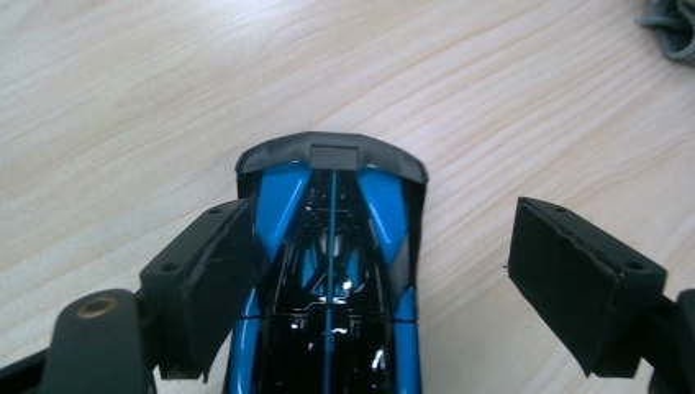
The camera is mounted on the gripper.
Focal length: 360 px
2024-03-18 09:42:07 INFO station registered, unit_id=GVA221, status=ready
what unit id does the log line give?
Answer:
the unit id is GVA221.
Measure how far the car @ [333, 247] and pixel [330, 322] are from each other. Answer in a sentence.
Answer:
The real-world distance between the car @ [333, 247] and pixel [330, 322] is approximately 2.5 cm.
Which one is more distant from the lens: pixel [382, 263] or pixel [284, 119]? Answer in a sentence.
Answer:
Comparing pixel [284, 119] and pixel [382, 263], the more distant object is pixel [284, 119].
the car @ [333, 247] further from lens than pixel [146, 240]
Write 1 for yes and 0 for no.
Answer:
0
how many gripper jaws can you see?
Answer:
there are two gripper jaws in view.
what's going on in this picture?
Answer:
a blue and black toy car sits on a light wood-grain surface between black gripper jaws, with a bit of grey fabric in the top right corner.
At what distance from the camera does pixel [330, 322] appear? Answer in a sentence.
Answer:
The image puts pixel [330, 322] at a depth of 11.6 cm.
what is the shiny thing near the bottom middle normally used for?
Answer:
playing with
